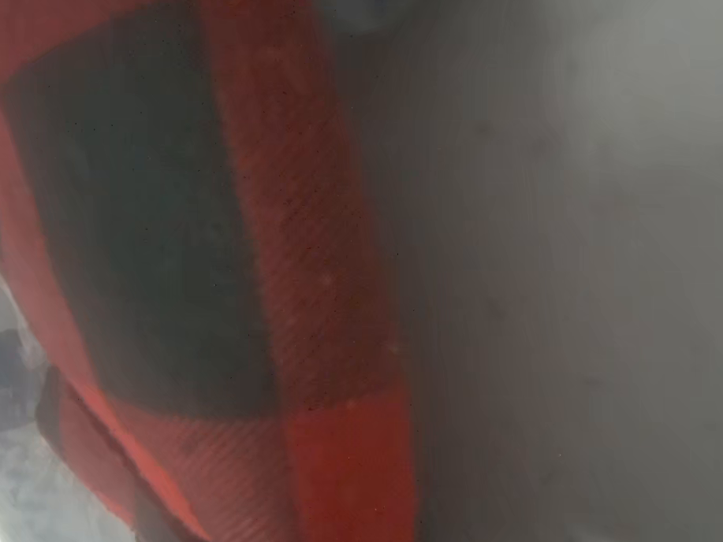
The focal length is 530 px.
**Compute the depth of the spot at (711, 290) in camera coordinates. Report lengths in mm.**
55 millimeters.

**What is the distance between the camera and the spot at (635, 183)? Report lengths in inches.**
Roughly 2.2 inches.

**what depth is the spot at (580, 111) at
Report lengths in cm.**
5.5 centimeters or so.

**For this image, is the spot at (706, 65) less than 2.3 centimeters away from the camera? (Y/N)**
N

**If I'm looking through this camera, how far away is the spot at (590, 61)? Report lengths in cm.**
Its depth is about 5.3 centimeters.

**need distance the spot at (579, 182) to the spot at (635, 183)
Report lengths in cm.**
Roughly 0.5 centimeters.

